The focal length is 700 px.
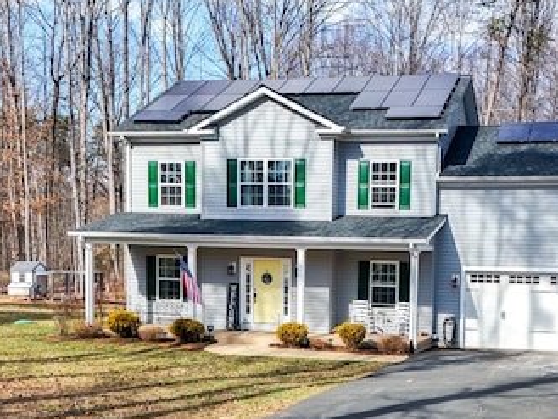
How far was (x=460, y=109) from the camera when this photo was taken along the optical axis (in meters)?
20.1

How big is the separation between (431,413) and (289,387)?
3050 millimetres

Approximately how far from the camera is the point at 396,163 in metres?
18.3

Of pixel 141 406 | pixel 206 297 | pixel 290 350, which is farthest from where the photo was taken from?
pixel 206 297

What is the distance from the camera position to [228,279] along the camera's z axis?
19464mm

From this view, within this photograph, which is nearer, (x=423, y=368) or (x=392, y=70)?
(x=423, y=368)

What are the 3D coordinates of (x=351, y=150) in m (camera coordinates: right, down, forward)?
(1.96, -1.57, 18.70)

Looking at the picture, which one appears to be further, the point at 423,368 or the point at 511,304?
the point at 511,304

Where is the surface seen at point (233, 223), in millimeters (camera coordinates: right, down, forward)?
(-1196, 384, 19024)

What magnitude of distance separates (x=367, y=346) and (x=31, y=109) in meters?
27.8

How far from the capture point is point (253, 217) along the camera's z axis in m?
19.2

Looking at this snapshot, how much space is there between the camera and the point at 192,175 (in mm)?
20199

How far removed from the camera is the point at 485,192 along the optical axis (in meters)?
17.4

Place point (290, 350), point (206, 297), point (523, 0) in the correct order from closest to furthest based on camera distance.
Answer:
point (290, 350), point (206, 297), point (523, 0)

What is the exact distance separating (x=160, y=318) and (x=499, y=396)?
11.3 metres

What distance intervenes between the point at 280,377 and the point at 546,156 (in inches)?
370

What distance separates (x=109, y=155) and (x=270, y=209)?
41.5ft

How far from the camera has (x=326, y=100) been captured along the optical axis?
68.0 feet

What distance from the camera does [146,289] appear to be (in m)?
20.1

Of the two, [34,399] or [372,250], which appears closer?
[34,399]

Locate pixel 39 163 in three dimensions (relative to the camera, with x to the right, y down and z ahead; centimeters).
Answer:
(-1215, -225, 3795)

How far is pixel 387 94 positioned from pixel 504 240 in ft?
18.3

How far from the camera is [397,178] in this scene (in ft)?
60.1
